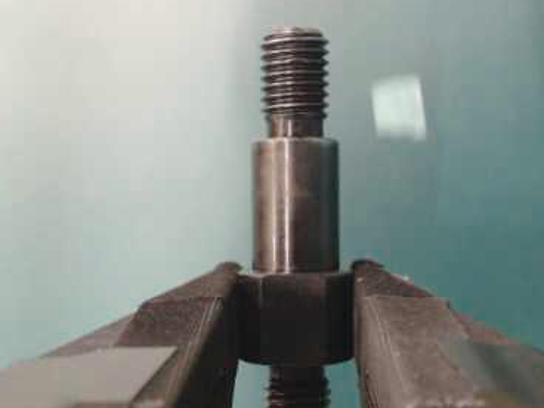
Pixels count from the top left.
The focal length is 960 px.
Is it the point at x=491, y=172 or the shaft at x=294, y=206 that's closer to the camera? shaft at x=294, y=206
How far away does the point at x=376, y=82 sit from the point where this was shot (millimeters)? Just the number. 230
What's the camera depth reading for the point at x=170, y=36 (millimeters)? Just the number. 247
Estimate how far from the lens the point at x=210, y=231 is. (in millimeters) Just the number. 228
